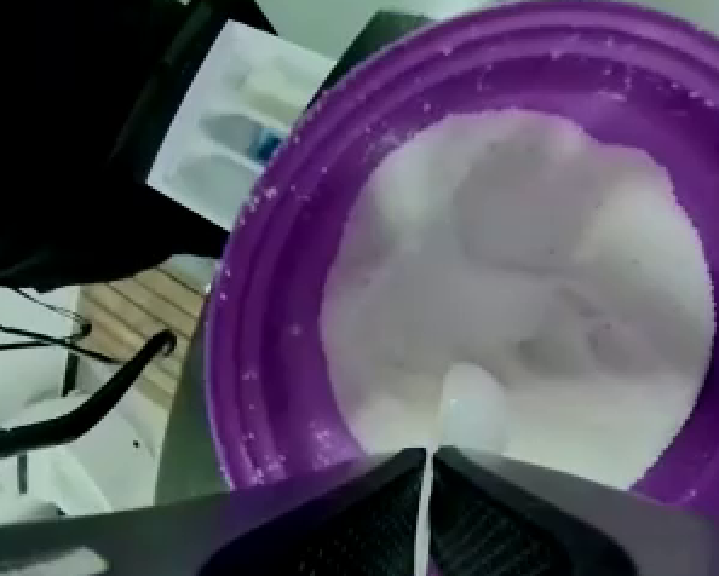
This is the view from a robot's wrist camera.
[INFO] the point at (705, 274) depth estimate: 9.9 centimetres
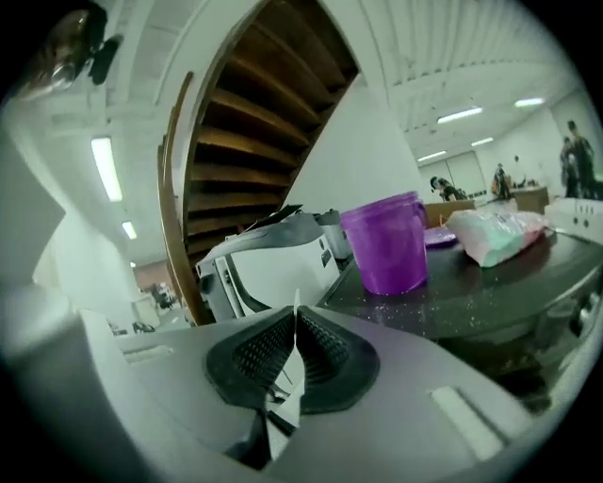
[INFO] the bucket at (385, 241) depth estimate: 21.0 centimetres
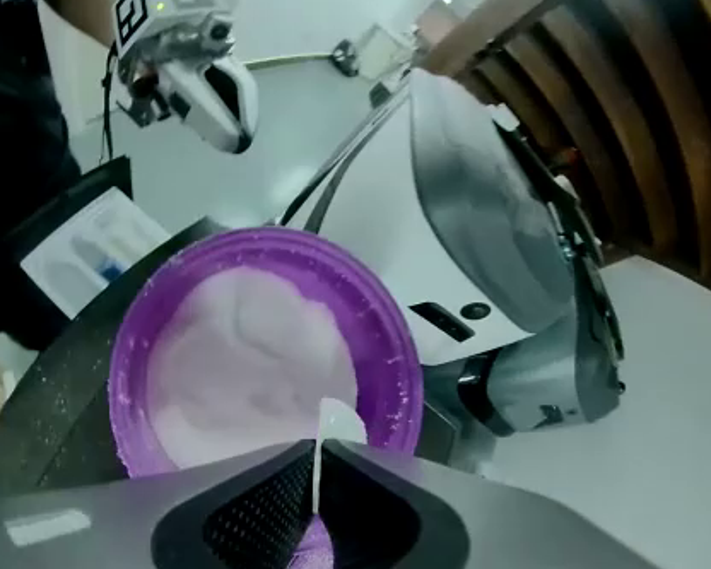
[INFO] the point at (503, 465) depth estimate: 100.3 centimetres
